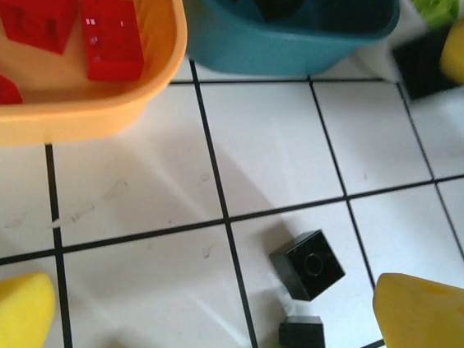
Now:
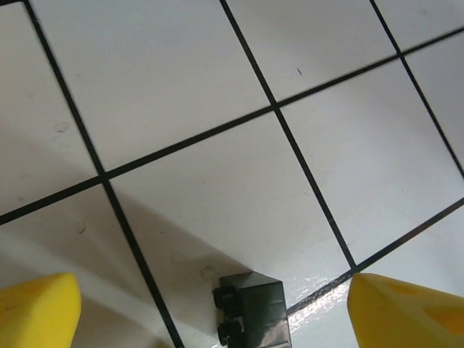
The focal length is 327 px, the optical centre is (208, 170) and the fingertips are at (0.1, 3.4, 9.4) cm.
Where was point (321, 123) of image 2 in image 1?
[376, 218]
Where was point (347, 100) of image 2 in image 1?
[395, 206]
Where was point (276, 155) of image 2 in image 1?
[343, 233]
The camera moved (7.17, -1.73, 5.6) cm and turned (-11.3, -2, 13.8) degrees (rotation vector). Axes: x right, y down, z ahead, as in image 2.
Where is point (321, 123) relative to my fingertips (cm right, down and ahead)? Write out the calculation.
Same point in image 1: (376, 218)
Lens distortion: small
Corrected for the turn = (376, 218) rotated by (11.3, 2, -13.8) degrees = (390, 110)
Disparity in x = 390 - 321 = 69 px
Pixels from centre = 390 - 208 = 182 px
Depth = (focal length * move right - pixels from centre * move ahead) / disparity = (327 * 7.17 - 182 * 5.6) / 69 = (2344.59 - 1019.2) / 69 = 1325.39 / 69 = 19.2 cm
Right of the camera = (x - centre x) * depth / focal length = (321 - 208) * 19.2 / 327 = 6.6 cm
Down from the camera = (y - centre y) * depth / focal length = (123 - 170) * 19.2 / 327 = -2.8 cm
Offset = (right, down, depth) - fingertips = (6.6, -2.8, 19.2) - (0.1, 3.4, 9.4) = (6.5, -6.2, 9.8) cm
Between the fingers? no
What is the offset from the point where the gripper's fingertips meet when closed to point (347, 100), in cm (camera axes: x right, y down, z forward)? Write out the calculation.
Same point in image 1: (395, 206)
Lens distortion: small
Corrected for the turn = (395, 206) rotated by (11.3, 2, -13.8) degrees = (408, 93)
Disparity in x = 408 - 347 = 61 px
Pixels from centre = 408 - 208 = 200 px
Depth = (focal length * move right - pixels from centre * move ahead) / disparity = (327 * 7.17 - 200 * 5.6) / 61 = (2344.59 - 1120) / 61 = 1224.59 / 61 = 20.1 cm
Right of the camera = (x - centre x) * depth / focal length = (347 - 208) * 20.1 / 327 = 8.5 cm
Down from the camera = (y - centre y) * depth / focal length = (100 - 170) * 20.1 / 327 = -4.3 cm
Offset = (right, down, depth) - fingertips = (8.5, -4.3, 20.1) - (0.1, 3.4, 9.4) = (8.4, -7.7, 10.7) cm
Between the fingers? no
